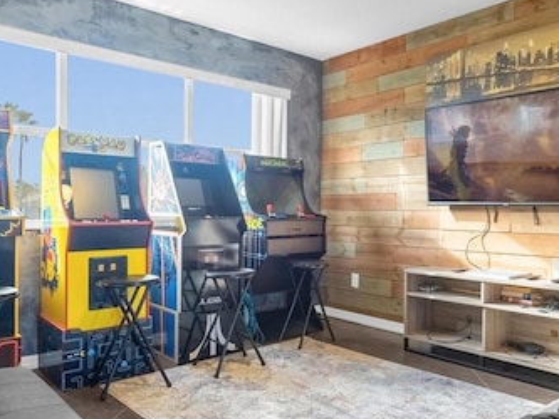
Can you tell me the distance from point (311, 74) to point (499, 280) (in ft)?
9.94

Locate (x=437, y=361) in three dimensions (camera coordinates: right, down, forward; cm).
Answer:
(120, 115, 374)

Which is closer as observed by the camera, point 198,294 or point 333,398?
point 333,398

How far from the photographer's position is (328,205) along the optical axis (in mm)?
5492

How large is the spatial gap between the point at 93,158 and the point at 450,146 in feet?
8.90

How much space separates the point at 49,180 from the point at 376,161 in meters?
2.86

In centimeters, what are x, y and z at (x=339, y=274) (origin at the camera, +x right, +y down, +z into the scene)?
(64, 67, 525)

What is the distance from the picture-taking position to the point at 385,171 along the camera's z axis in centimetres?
484

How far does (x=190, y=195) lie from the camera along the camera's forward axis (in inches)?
168

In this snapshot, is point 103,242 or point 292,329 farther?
point 292,329

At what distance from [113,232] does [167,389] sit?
1.06 meters

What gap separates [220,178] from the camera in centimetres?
425

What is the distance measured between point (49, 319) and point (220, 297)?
1147 millimetres

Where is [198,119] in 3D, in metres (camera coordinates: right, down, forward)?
(-0.71, -0.81, 4.70)

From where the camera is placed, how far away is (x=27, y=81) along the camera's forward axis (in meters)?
3.79

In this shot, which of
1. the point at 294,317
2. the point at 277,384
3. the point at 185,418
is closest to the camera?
the point at 185,418

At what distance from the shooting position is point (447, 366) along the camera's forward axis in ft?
11.9

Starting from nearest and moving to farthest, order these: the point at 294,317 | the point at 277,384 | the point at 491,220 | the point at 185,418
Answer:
the point at 185,418, the point at 277,384, the point at 491,220, the point at 294,317

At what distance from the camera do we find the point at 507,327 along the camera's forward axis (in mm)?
3723

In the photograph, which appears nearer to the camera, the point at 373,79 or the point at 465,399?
the point at 465,399

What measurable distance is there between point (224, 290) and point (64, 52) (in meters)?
2.12

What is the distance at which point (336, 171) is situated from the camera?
5.38m

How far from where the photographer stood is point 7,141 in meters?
3.25
